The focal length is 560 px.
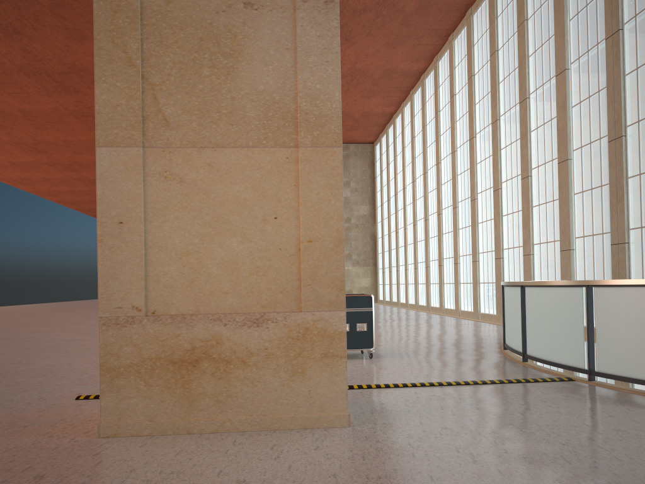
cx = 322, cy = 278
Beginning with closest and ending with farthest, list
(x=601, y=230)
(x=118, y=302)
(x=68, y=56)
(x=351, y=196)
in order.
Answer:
(x=118, y=302) → (x=601, y=230) → (x=68, y=56) → (x=351, y=196)

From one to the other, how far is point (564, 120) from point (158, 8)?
62.4 ft

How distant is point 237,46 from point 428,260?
116 ft

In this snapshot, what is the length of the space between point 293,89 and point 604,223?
1621 cm

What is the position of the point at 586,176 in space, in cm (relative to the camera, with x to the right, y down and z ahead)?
(977, -376, 2060)

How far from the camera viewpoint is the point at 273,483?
16.5 ft

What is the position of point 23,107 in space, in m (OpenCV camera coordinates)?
(-25.29, -14.47, 47.16)

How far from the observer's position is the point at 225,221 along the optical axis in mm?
6935

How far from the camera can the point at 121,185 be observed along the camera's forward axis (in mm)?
6797

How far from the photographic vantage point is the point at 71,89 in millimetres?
43115

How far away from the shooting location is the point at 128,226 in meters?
6.80

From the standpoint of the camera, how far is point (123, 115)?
6.81 m

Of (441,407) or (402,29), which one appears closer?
(441,407)

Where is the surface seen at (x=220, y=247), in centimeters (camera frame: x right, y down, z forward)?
(-126, -38, 692)

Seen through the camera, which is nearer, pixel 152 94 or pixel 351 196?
pixel 152 94

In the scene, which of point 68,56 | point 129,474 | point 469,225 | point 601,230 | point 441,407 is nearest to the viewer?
point 129,474

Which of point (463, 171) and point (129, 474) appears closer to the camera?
point (129, 474)

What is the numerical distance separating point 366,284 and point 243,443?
55580mm

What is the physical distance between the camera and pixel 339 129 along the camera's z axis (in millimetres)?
7047

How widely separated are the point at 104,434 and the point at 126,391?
0.57 metres

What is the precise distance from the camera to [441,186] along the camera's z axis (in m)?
38.0

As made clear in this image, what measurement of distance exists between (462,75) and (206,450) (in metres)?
32.3

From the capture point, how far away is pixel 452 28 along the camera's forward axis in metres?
34.1
